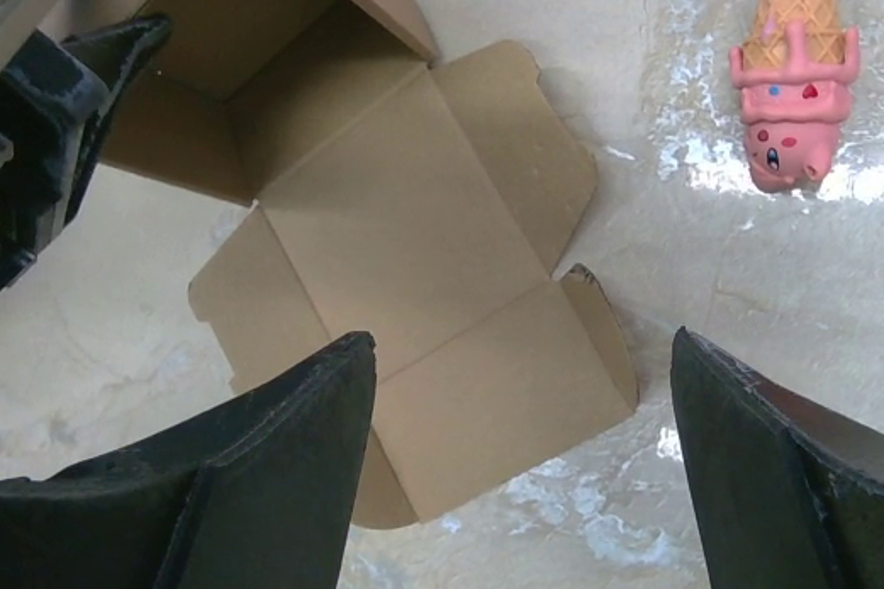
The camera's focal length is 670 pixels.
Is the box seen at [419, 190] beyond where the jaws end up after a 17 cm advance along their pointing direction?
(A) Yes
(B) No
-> (B) No
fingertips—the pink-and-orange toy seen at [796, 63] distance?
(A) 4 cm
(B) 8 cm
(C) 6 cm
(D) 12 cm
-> (D) 12 cm
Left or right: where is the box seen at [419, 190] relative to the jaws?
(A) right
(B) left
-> (B) left
